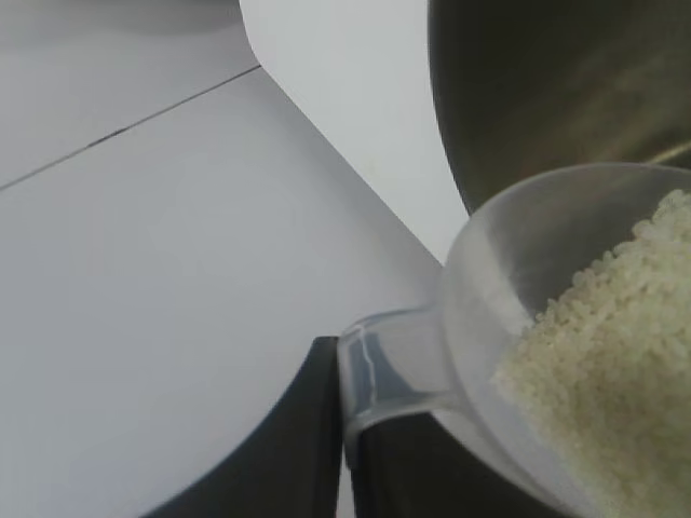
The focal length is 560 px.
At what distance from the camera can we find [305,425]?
8.3 cm

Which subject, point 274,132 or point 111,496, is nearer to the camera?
point 111,496

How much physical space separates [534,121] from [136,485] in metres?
0.42

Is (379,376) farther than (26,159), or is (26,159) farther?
(26,159)

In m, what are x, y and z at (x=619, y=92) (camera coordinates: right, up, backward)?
(0.092, 0.053, -0.193)

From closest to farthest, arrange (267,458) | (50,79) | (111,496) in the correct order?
1. (267,458)
2. (111,496)
3. (50,79)

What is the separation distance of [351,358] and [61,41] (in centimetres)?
62.3

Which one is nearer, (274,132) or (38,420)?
(38,420)

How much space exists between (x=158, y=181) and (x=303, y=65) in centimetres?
20.0

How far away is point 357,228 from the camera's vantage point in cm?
58.4

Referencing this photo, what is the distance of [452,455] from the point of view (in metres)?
0.07

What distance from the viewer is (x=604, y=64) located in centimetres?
19.2

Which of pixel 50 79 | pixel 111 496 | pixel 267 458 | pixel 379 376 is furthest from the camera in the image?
pixel 50 79

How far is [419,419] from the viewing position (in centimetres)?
8.6

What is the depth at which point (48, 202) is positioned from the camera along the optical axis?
532mm

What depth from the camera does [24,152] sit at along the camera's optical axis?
0.55m

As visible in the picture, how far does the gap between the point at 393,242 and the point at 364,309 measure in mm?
73

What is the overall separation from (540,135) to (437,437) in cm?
14.7

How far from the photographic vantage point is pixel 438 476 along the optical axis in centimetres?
6.8

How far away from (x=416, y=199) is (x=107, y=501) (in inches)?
13.45

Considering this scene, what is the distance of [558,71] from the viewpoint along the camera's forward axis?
19.1cm

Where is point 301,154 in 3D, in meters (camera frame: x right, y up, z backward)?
(-0.055, 0.098, -0.607)

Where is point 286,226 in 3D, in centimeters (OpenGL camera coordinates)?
(-6.8, 1.9, -57.9)
